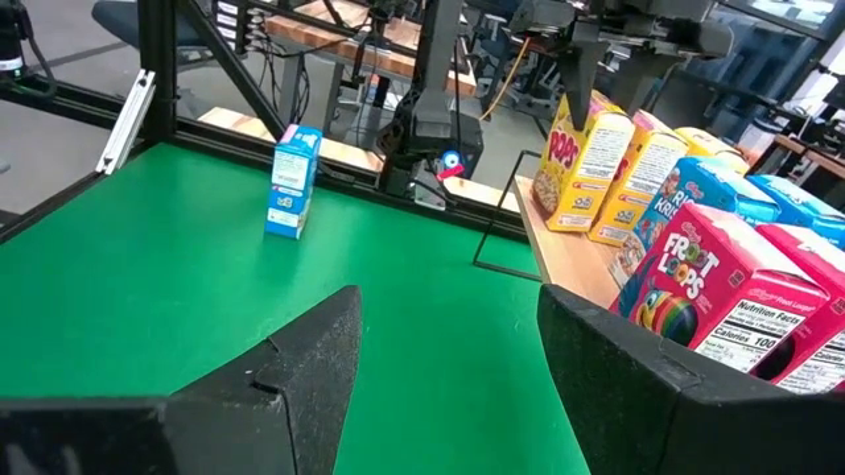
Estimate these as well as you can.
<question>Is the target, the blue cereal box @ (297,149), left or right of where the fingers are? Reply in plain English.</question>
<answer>The lateral correction needed for the blue cereal box @ (297,149) is to the left.</answer>
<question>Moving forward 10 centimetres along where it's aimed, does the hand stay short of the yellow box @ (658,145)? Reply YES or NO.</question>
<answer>YES</answer>
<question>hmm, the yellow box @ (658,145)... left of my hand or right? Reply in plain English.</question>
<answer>Measured against the claw, the yellow box @ (658,145) lies right.</answer>
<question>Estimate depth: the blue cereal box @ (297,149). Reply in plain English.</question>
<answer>The z-distance from the camera to the blue cereal box @ (297,149) is 48.0 centimetres.</answer>
